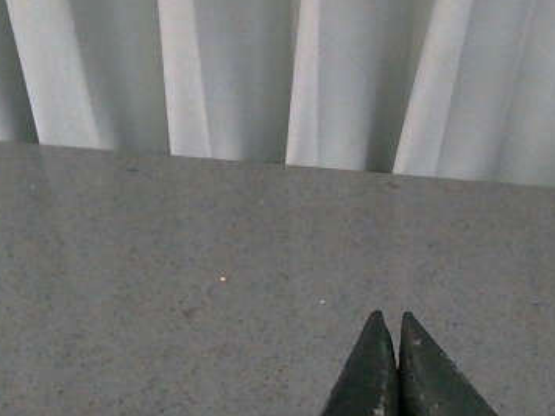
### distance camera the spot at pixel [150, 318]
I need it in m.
Roughly 0.491 m from the viewpoint.

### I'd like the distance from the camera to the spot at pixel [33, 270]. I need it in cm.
Somewhere near 54.8 cm.

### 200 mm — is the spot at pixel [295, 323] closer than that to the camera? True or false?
False

